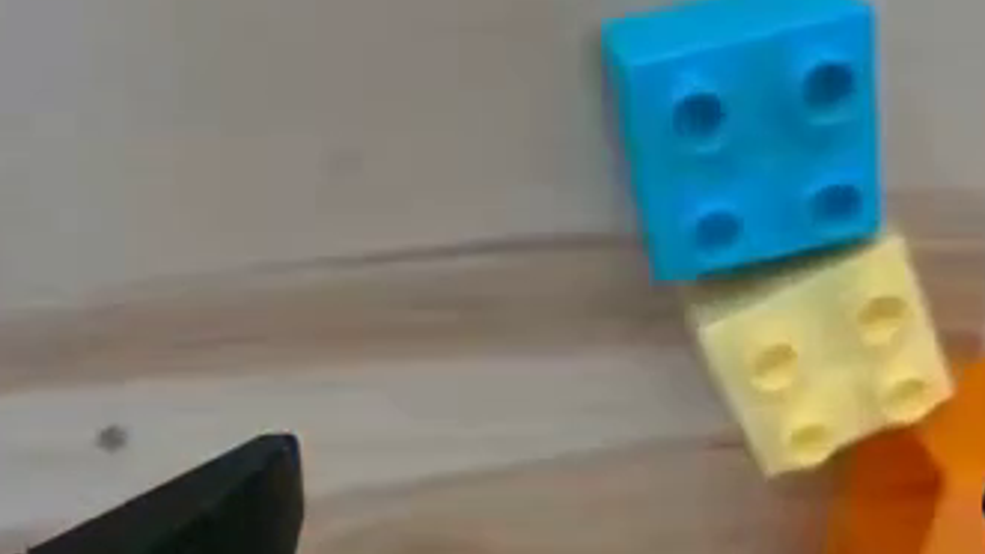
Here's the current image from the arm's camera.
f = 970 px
Image up/down needed from the tool axis for the blue block @ x=748, y=120 - Up.
the yellow block @ x=819, y=361 horizontal side vs hand - Right.
fingers to the blue block @ x=748, y=120 forward along the gripper's axis - 1 in.
